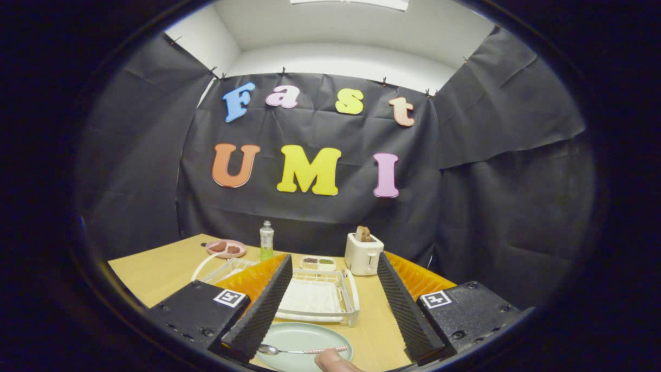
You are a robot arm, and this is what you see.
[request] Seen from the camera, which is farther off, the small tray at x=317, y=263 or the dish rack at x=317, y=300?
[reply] The small tray
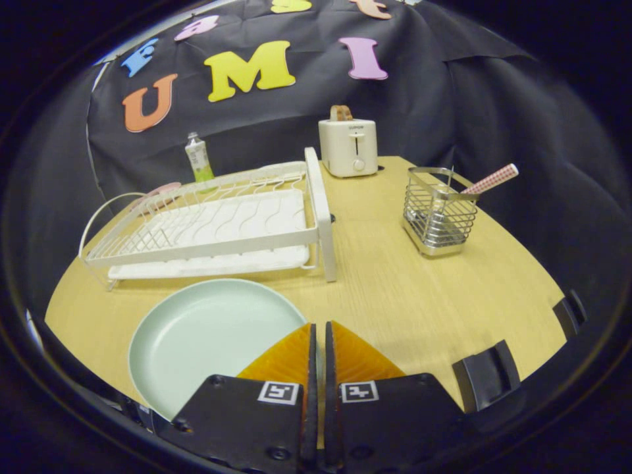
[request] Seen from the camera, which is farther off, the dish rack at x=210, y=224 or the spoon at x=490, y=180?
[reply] The dish rack
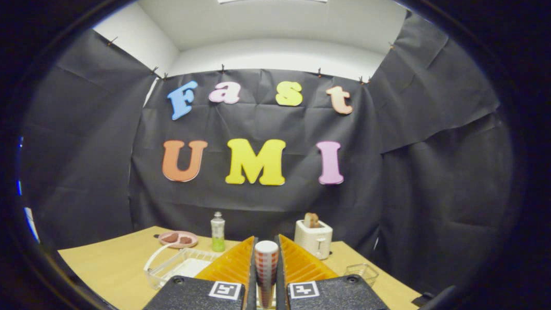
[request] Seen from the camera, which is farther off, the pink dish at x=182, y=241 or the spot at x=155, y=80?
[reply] The spot at x=155, y=80
